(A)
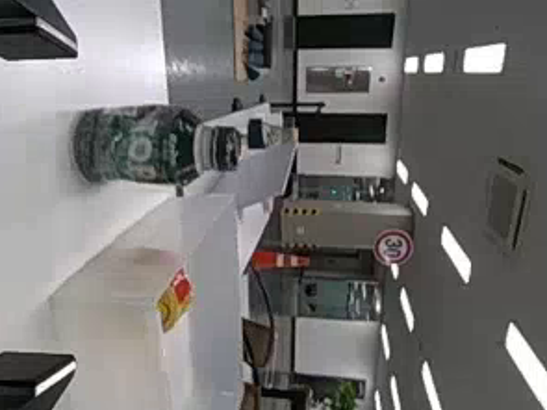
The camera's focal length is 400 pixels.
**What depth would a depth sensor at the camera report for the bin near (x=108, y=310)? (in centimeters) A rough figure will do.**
about 30 cm

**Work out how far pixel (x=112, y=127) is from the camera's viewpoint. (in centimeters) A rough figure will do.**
about 33 cm

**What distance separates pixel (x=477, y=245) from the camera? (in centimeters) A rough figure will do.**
about 444 cm

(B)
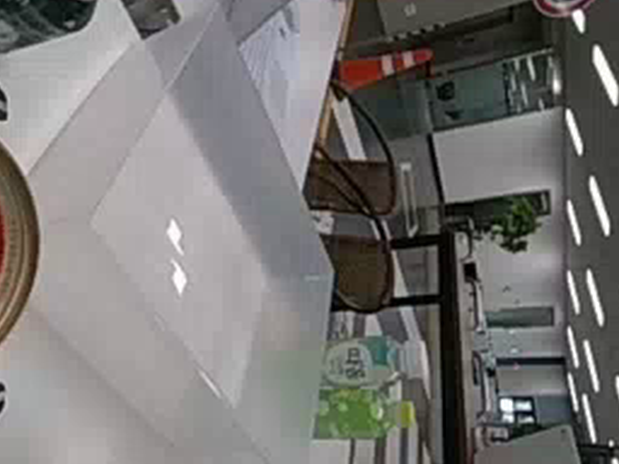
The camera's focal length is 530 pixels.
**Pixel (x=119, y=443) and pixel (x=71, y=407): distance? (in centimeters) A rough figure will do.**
about 5 cm

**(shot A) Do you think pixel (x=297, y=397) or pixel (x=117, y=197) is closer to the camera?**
pixel (x=117, y=197)

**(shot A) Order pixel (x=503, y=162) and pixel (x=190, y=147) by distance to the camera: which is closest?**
pixel (x=190, y=147)

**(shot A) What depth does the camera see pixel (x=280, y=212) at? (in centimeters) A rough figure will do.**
about 789 cm

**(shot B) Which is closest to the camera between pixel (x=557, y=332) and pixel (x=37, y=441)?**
pixel (x=37, y=441)

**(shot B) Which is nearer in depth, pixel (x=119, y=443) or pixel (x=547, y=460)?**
pixel (x=119, y=443)

